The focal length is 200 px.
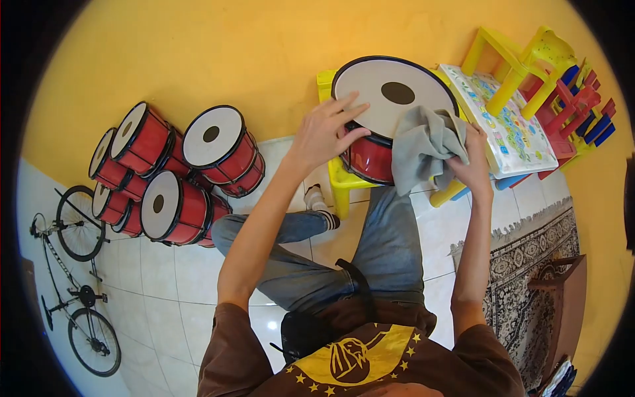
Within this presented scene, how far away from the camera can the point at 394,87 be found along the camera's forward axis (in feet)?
1.160

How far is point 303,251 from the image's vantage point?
0.830 m

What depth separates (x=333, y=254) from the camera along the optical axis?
89.5 cm

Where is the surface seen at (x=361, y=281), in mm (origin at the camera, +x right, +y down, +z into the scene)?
(75, 179, 442)

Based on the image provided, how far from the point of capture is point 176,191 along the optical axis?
20.89 inches

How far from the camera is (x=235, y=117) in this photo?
62.1 centimetres

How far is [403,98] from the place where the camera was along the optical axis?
0.345 m

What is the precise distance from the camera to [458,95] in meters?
0.551

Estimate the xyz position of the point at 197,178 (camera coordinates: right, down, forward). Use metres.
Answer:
(-0.609, -0.119, 0.800)

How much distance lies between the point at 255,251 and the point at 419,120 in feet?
1.117

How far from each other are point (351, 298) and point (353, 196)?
0.506m

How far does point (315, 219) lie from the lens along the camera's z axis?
730 mm

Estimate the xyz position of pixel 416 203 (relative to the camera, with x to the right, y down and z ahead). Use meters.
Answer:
(0.403, -0.001, 0.876)

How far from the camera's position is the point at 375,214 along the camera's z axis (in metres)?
0.610

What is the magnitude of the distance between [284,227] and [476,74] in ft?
3.234

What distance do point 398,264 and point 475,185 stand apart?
284 millimetres
